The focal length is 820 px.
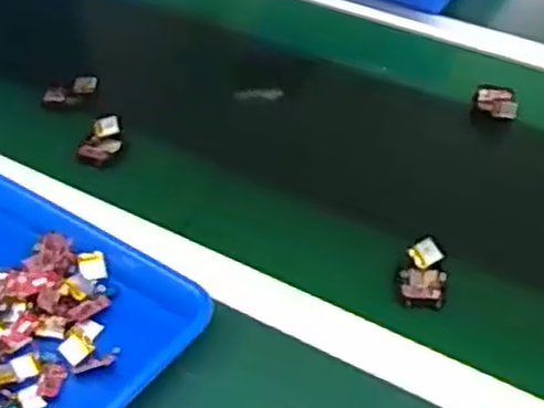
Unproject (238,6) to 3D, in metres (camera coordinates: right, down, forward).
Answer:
(-0.045, -0.258, 1.102)

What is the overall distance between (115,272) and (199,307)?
0.089 m

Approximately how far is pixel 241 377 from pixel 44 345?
0.141 meters

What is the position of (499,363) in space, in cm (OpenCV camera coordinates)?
(16.5, 11.6, 59.1)

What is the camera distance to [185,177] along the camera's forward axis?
743 mm

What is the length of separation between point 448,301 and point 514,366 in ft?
0.218

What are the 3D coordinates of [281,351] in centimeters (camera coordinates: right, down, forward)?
(0.7, 10.6, 58.2)

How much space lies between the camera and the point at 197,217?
68.7cm

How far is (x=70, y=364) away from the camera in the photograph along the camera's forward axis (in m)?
0.558

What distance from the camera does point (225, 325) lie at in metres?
0.569

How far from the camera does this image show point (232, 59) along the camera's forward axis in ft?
3.971

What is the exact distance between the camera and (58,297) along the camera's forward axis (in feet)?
1.918

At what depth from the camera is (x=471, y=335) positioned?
599 mm

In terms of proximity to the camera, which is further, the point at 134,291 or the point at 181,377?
the point at 134,291

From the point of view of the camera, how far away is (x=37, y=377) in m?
0.549

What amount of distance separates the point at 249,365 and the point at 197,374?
0.132ft

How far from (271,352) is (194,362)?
0.197 feet

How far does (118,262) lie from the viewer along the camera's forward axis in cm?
62.3

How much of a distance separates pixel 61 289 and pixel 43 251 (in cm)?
3.3
